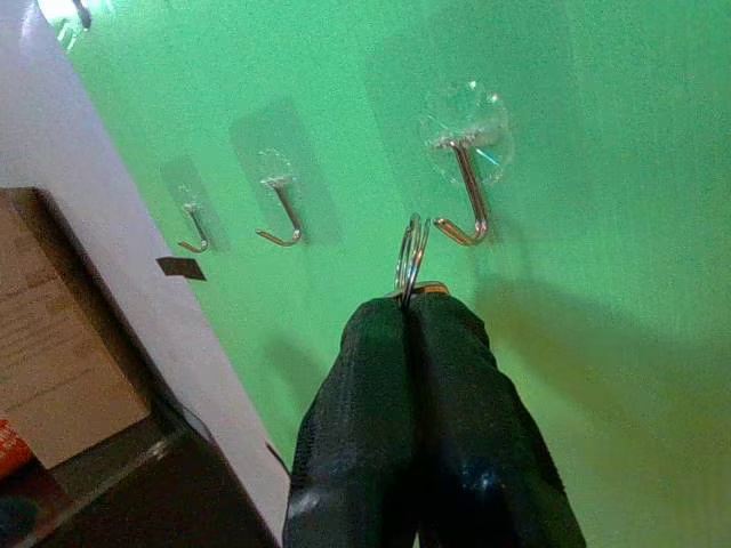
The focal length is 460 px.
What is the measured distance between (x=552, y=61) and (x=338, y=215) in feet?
0.291

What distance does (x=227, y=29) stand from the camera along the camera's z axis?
15.5cm

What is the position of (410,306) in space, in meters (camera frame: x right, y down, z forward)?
(0.009, 0.008, 0.095)

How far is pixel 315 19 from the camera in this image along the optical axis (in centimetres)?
12.5

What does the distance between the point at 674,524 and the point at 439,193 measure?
10.2cm

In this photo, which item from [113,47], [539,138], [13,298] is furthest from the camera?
[13,298]

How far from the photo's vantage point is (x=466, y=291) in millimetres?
130

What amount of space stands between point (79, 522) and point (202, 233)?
0.573 meters

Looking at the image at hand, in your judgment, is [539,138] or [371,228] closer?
[539,138]

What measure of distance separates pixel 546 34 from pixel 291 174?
0.104 m

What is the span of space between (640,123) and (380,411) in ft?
0.222

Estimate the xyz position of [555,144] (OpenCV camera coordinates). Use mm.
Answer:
(39, -25, 94)

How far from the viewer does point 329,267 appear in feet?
0.597

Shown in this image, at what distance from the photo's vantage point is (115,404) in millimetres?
727

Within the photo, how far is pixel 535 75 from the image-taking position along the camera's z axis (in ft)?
0.298

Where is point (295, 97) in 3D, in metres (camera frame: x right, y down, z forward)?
(-0.023, -0.055, 0.148)

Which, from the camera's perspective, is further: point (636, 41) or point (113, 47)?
point (113, 47)

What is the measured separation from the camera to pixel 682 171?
0.081m

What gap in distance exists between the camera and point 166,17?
0.597 feet

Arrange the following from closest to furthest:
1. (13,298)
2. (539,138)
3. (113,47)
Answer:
(539,138) < (113,47) < (13,298)

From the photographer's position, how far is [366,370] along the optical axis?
0.068 m

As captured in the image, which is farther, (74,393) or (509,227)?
(74,393)

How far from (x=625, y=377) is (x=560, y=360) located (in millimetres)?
15
